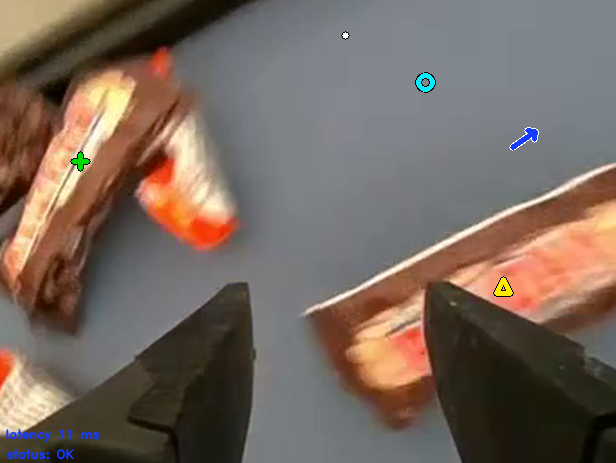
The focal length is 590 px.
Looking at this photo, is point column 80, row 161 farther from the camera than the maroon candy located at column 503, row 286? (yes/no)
Yes.

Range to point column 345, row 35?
I'd estimate 19.0 cm.

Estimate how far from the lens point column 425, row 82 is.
It's roughly 18.2 cm from the lens.

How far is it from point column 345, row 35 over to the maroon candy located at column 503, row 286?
My estimate is 9.6 cm.

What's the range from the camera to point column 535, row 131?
That's 17.3 cm.

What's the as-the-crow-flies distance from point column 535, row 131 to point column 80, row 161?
It's about 13.4 cm.

